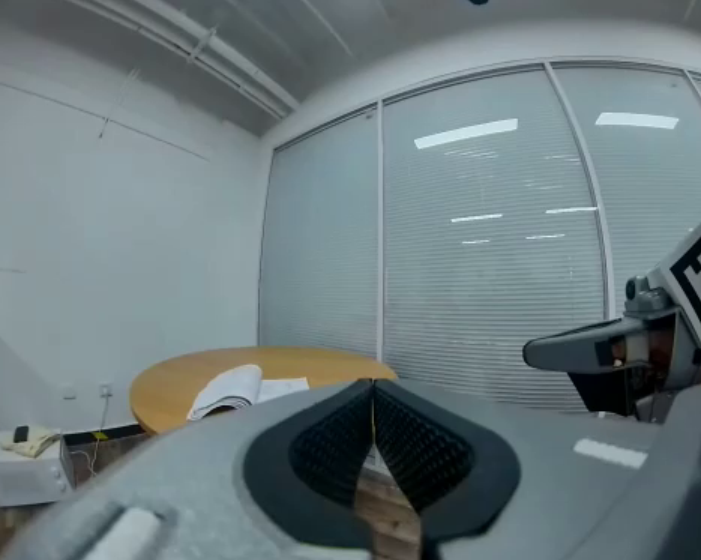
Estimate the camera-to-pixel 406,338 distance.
approximately 1.149 metres
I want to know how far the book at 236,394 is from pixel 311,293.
approximately 1.043 metres
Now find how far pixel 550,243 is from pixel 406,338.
approximately 0.847 metres
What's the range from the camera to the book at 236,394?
approximately 0.514 metres
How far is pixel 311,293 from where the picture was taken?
approximately 1.539 metres
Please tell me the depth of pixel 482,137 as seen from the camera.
approximately 0.991 metres
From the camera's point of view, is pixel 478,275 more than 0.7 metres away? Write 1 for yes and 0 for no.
1
